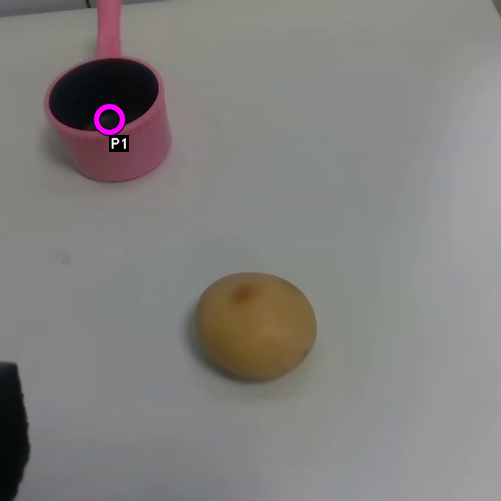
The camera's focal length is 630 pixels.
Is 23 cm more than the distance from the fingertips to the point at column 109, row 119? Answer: No.
